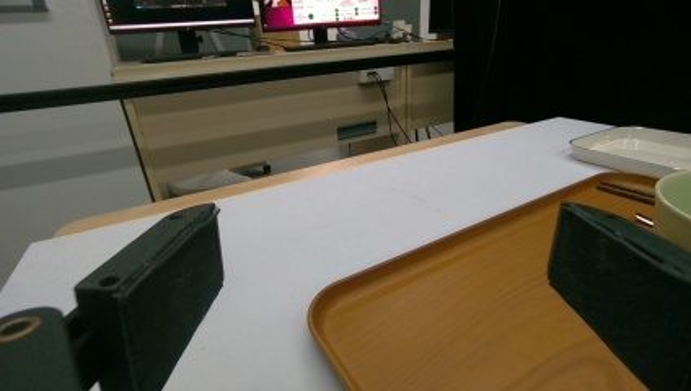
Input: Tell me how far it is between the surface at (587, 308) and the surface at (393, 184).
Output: ~13.2 inches
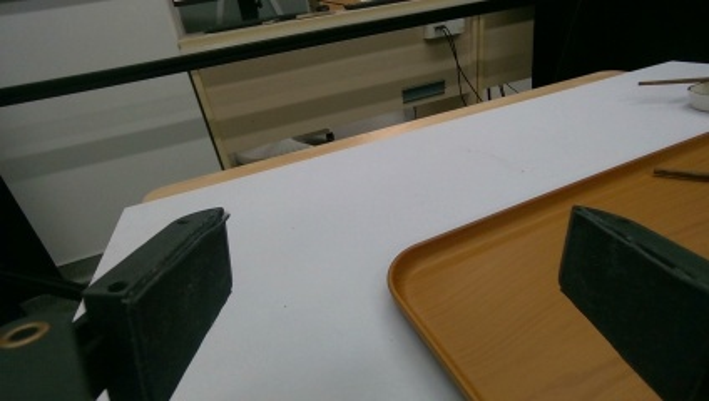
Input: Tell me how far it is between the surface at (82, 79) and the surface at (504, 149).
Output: ~38.7 inches
